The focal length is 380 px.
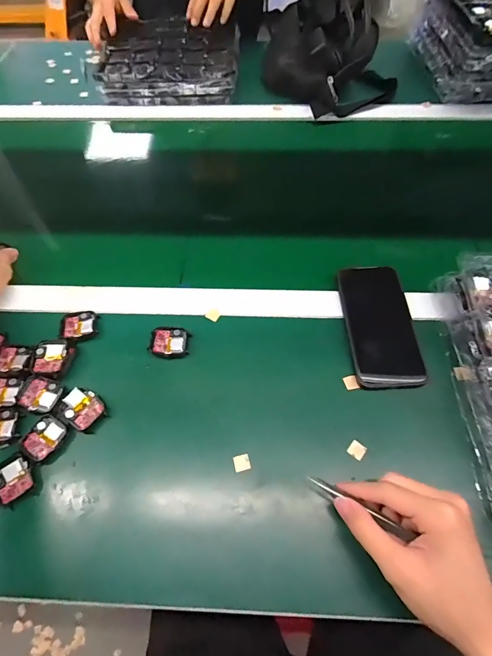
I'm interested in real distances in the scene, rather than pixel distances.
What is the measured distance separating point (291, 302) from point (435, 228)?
0.886 ft

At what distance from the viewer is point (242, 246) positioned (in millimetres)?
514

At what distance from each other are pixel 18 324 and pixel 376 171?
55.3 centimetres

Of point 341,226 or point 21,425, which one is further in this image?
point 341,226

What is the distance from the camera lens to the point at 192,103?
0.737 m

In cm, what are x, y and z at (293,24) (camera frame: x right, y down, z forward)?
(8.8, -56.3, 70.2)

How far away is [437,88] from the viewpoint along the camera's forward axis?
740mm

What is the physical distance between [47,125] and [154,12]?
16.80 inches

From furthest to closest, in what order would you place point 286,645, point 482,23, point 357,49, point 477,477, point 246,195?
1. point 246,195
2. point 357,49
3. point 482,23
4. point 286,645
5. point 477,477

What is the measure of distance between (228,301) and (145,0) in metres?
0.937

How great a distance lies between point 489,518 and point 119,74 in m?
0.871

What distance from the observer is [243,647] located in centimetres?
44.9

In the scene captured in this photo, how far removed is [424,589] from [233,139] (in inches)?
31.35

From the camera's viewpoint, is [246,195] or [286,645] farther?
[246,195]

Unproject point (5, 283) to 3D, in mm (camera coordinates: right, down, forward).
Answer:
(-308, -57, 484)

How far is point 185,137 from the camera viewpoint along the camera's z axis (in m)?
0.820

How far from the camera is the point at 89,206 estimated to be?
3.374ft

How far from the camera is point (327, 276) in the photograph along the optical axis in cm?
51.9

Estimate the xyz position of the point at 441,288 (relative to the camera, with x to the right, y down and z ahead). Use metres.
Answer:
(0.236, -0.047, 0.457)

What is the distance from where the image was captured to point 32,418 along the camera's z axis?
411mm

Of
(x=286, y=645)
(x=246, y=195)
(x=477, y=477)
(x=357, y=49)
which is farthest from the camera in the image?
(x=246, y=195)

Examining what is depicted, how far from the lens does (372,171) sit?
1.949ft

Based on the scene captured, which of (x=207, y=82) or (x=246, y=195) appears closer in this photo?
(x=207, y=82)
